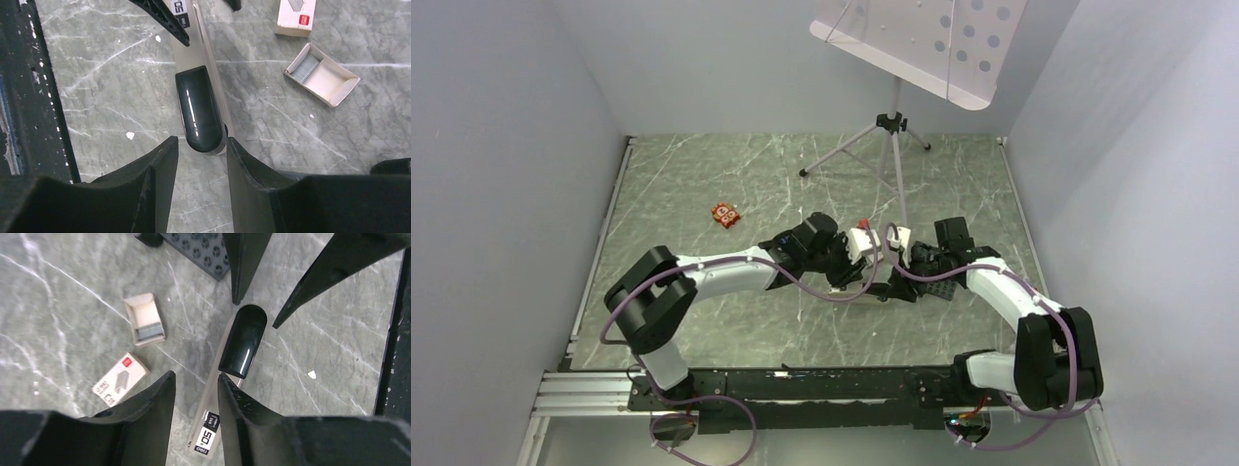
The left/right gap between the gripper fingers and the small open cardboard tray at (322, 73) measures 0.107 meters to the right.
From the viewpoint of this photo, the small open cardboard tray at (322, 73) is 0.188 meters away.
